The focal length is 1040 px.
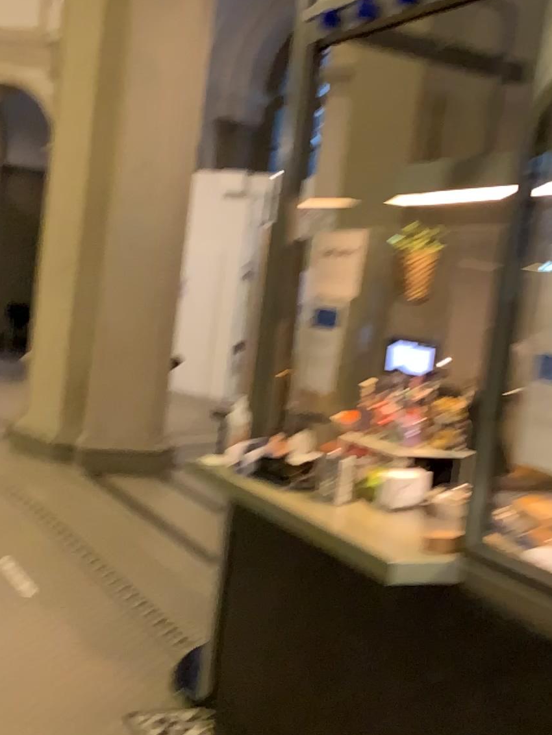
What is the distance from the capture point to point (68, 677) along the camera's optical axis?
157 inches

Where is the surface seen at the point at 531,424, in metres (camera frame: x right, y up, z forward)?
(0.59, -0.13, 2.40)

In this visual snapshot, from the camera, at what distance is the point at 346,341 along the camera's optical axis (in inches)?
175

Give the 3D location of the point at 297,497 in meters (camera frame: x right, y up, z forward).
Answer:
(0.06, -0.38, 3.01)

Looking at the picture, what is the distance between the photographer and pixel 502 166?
3780mm

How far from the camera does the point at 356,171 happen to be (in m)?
4.52

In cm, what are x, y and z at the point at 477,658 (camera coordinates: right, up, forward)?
(46, -67, 239)

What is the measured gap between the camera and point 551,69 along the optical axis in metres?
2.46

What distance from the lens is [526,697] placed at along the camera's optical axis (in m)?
2.24

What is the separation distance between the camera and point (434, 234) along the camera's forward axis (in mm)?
4295

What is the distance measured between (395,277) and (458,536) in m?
1.87

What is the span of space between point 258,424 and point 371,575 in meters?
1.24

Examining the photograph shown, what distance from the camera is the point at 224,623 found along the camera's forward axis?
360cm

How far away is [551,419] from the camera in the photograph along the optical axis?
239 cm
